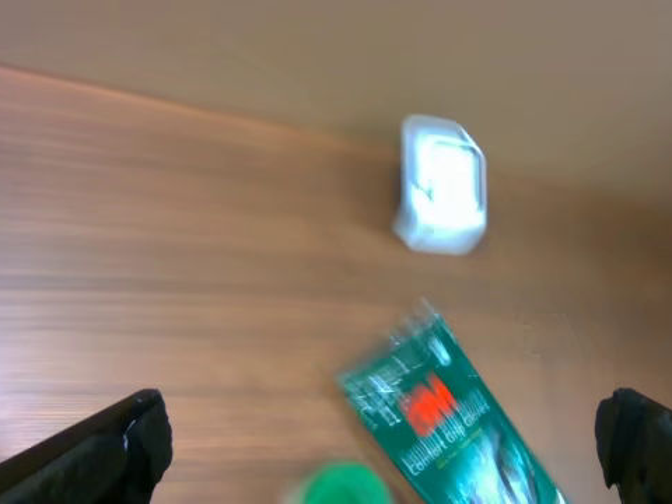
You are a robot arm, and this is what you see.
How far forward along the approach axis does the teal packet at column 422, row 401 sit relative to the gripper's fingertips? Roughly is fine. ~26 centimetres.
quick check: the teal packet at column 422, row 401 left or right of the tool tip Right.
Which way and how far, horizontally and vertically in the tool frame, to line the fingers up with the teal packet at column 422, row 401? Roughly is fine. Right by 3 centimetres, then down by 25 centimetres.
